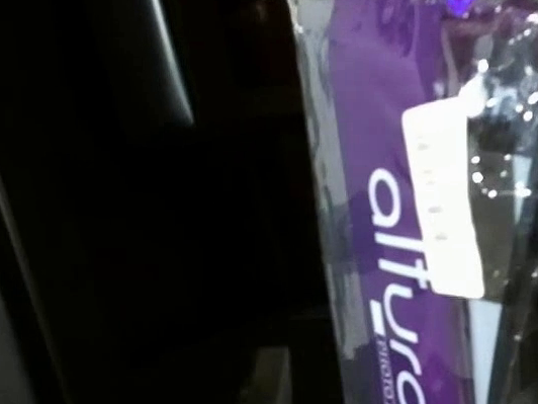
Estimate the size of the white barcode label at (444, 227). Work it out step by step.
Physical span ≈ 5.1 cm
Edges: (432, 103), (452, 295)
Apparent span = √((452 - 432)² + (295 - 103)²) = 193 px
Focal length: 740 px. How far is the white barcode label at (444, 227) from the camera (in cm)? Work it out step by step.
Distance = focal length × physical span / apparent span = 740 × 5.1 / 193 = 19.6 cm
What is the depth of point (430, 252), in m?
0.208
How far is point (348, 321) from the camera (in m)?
0.267
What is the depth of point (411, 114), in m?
0.201
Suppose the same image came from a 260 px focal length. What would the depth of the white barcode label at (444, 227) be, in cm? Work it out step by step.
Distance = focal length × physical span / apparent span = 260 × 5.1 / 193 = 6.9 cm
